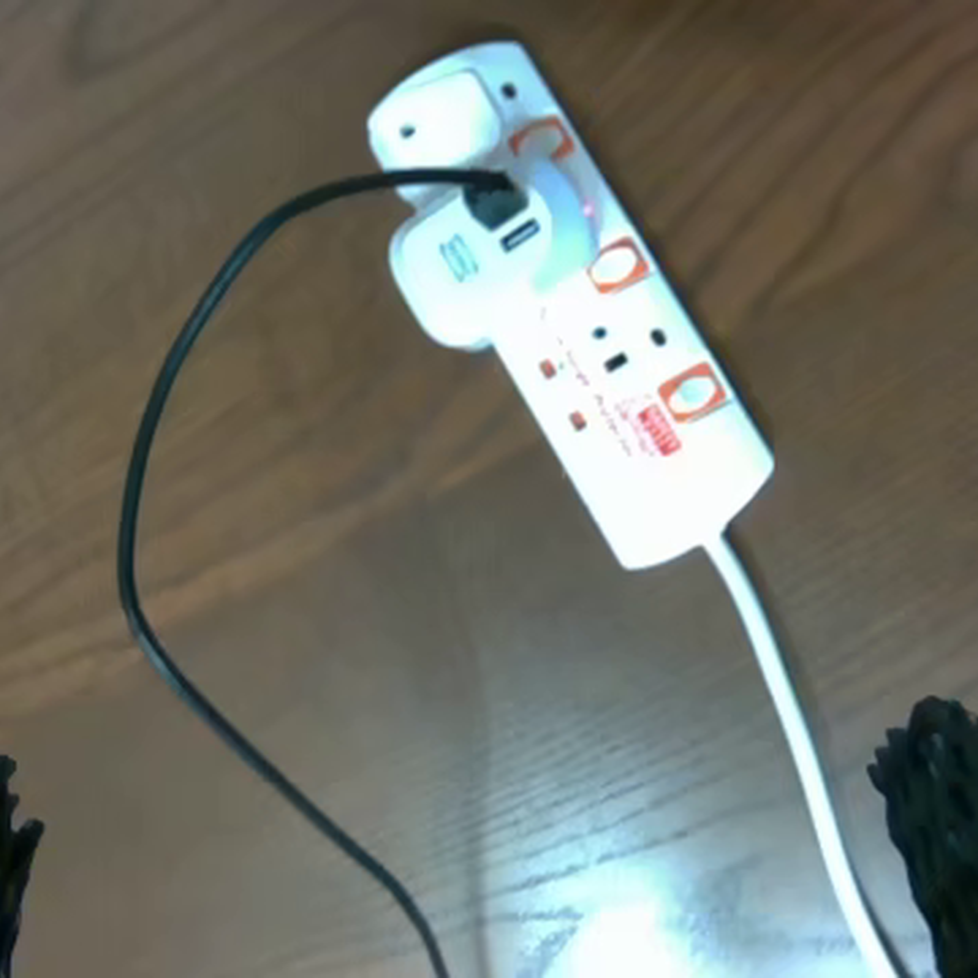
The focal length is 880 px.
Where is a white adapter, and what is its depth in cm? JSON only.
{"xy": [525, 273], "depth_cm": 29.3}
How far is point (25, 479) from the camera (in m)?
0.425
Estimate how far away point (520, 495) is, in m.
0.356
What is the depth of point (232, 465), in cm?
39.3
